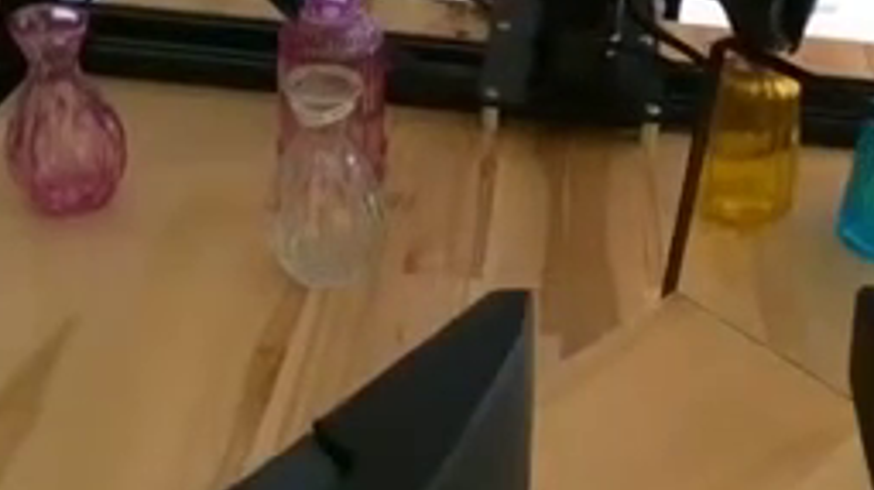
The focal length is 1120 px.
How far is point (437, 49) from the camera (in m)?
0.796
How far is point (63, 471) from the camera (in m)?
0.461
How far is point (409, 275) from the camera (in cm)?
59.9
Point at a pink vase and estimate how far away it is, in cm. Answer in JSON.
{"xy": [66, 125], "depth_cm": 58.5}
